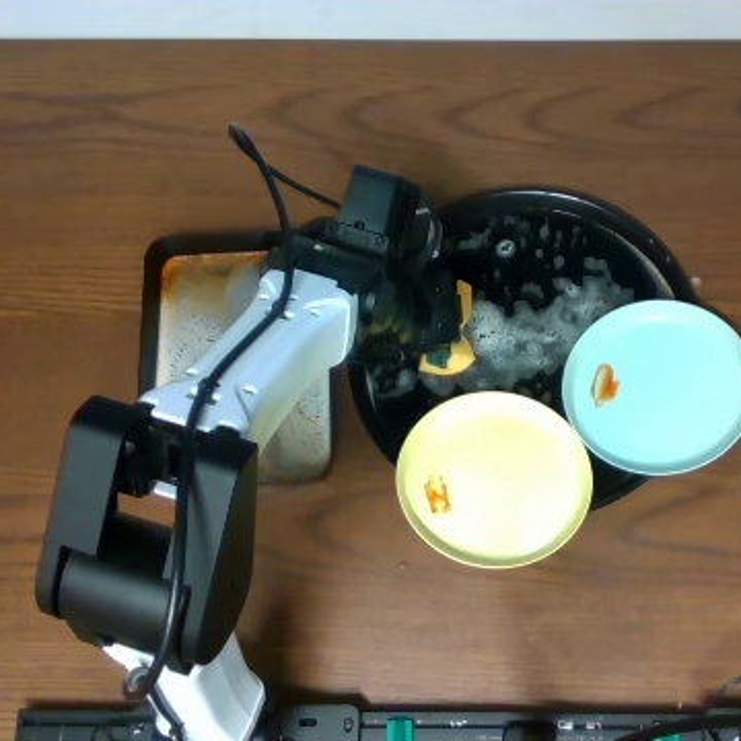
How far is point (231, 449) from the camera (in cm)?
47.0
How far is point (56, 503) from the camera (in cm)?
47.5
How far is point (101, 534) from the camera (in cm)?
47.3
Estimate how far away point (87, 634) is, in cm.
50.3
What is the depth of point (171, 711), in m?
0.603
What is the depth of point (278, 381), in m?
0.548
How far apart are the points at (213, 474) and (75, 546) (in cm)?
8.5
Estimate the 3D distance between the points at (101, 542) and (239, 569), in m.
0.072
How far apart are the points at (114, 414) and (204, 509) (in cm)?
7.0
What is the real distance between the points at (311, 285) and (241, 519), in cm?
18.8
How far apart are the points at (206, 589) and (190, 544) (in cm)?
2.4
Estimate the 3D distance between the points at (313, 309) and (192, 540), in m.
0.185
